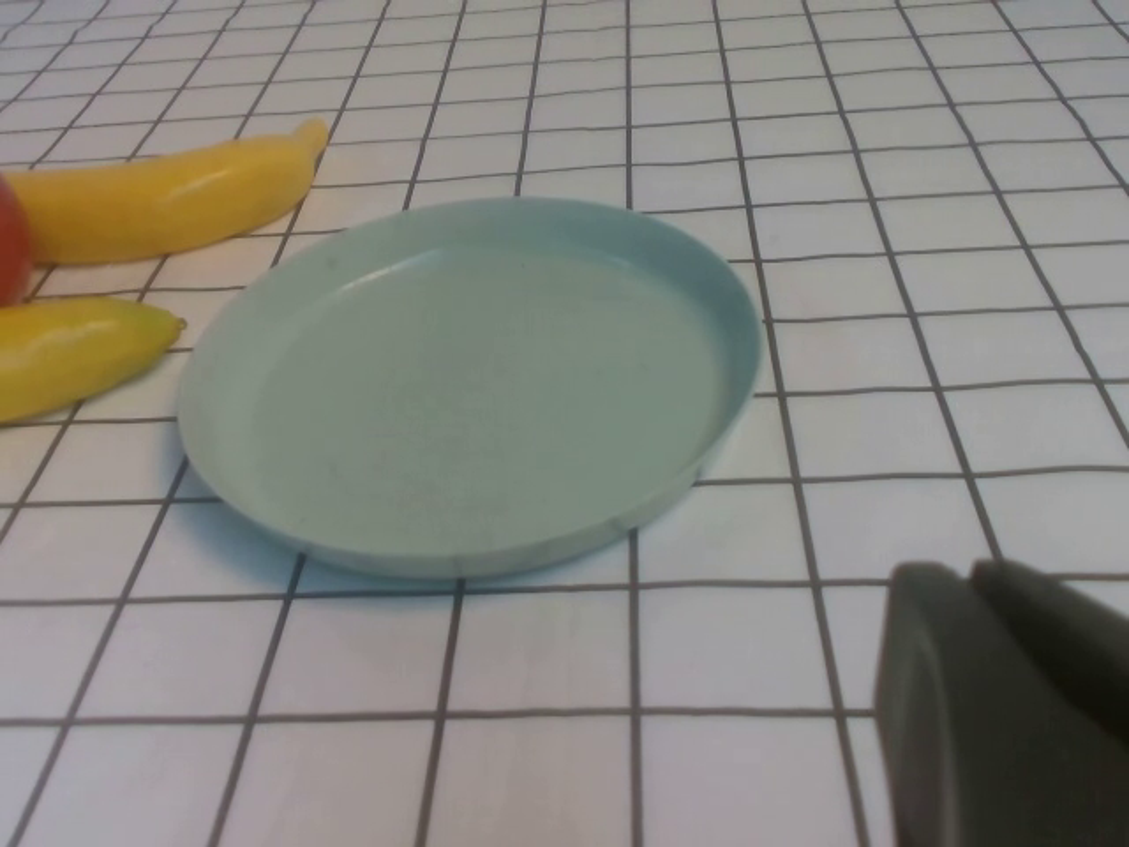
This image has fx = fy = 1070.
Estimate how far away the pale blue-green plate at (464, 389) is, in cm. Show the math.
Real size ≈ 18.8 cm
Opposite edges: (183, 437), (759, 341)
Size in the image = √((759 − 183)² + (437 − 341)²) = 584 px
Depth = focal length × real size ÷ size in the image = 1070 × 18.8 ÷ 584 = 34.4 cm
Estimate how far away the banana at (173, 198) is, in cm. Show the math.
Real size ≈ 3.9 cm
Opposite edges: (166, 155), (182, 249)
Size in the image = √((182 − 166)² + (249 − 155)²) = 95 px
Depth = focal length × real size ÷ size in the image = 1070 × 3.9 ÷ 95 = 43.9 cm
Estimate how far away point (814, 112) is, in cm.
51.2
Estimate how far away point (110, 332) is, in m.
0.371
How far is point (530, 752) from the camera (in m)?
0.261
